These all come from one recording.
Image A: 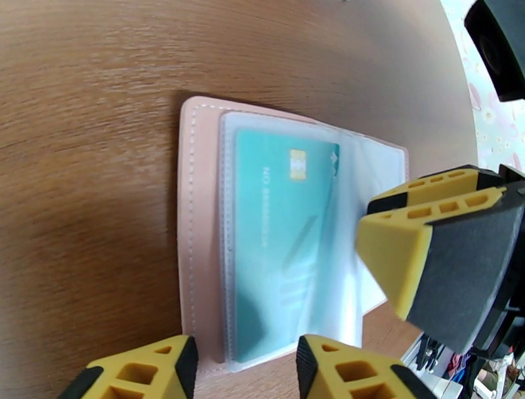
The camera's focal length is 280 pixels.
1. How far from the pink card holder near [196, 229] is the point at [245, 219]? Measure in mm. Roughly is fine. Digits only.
18
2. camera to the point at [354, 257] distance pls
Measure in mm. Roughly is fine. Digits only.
132
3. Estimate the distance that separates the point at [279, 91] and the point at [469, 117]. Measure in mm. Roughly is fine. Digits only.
421
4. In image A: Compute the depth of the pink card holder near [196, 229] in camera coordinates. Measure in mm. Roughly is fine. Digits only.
87
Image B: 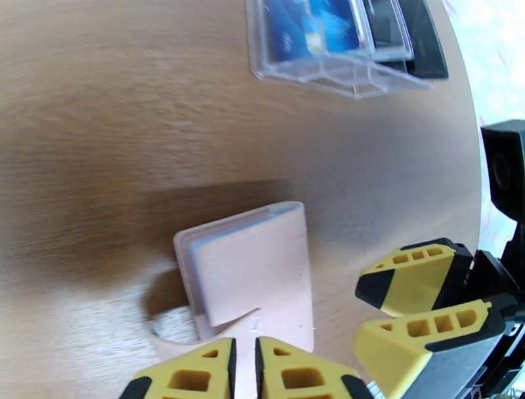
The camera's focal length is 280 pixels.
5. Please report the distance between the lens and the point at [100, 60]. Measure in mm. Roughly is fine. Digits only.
111
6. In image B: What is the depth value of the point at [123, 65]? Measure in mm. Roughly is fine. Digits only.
117
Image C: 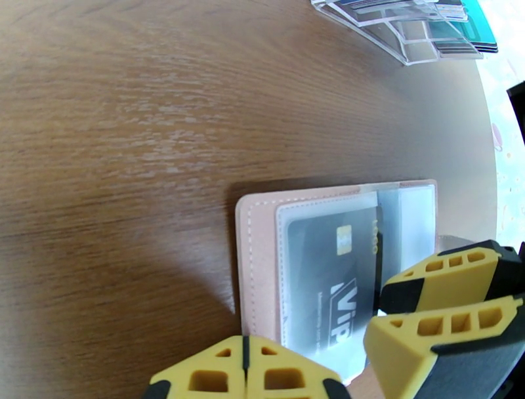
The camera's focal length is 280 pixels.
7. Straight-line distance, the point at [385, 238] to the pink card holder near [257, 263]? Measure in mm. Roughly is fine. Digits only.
68
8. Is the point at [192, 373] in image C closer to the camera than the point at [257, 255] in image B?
yes
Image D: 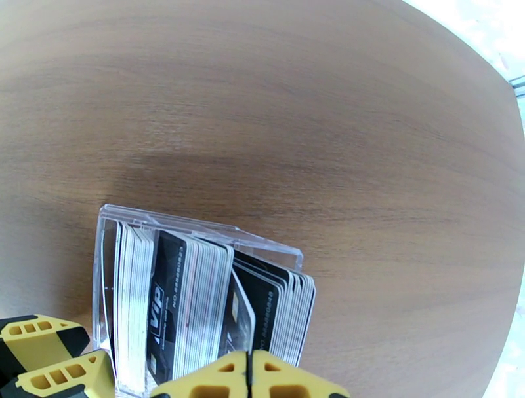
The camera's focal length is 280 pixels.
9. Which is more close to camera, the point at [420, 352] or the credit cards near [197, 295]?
credit cards near [197, 295]
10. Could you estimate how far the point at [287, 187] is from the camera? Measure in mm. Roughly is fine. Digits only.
185
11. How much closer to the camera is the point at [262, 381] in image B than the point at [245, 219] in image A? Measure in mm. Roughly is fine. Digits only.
33
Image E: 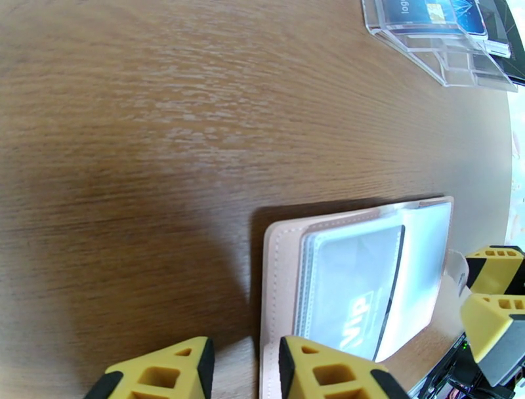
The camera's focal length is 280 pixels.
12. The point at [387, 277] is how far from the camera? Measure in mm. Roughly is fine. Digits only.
121
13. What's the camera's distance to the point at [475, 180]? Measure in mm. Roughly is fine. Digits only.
182
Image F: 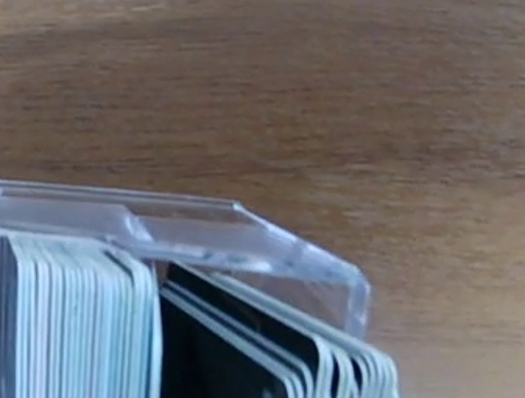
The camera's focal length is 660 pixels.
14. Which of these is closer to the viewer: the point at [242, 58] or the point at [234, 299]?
point at [234, 299]
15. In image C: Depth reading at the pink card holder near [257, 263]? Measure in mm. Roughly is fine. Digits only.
87
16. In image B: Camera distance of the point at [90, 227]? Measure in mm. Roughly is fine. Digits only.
116
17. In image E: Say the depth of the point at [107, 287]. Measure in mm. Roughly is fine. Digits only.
70
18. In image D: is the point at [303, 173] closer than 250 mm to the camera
yes
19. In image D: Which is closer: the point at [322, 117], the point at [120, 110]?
point at [120, 110]
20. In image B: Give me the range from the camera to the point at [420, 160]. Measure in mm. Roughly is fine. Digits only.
237
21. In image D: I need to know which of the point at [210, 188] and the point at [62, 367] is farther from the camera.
point at [210, 188]
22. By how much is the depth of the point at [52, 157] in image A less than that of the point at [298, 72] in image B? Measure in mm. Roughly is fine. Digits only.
84
